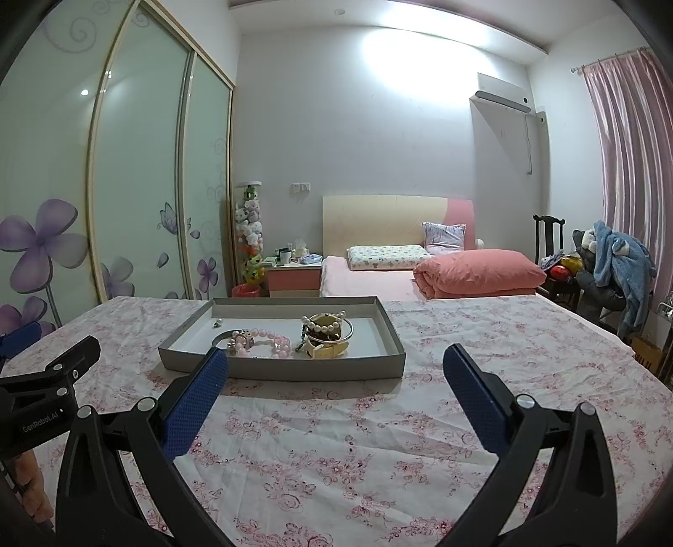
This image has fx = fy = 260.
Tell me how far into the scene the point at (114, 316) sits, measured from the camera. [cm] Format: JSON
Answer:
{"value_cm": 43.5}
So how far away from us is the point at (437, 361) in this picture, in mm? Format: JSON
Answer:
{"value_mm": 320}
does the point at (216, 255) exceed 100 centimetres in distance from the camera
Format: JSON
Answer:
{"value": true}
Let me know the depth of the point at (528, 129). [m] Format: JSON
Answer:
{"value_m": 2.086}
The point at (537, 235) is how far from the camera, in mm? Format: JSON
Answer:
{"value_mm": 1923}
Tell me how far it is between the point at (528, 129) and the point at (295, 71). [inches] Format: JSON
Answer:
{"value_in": 106.6}
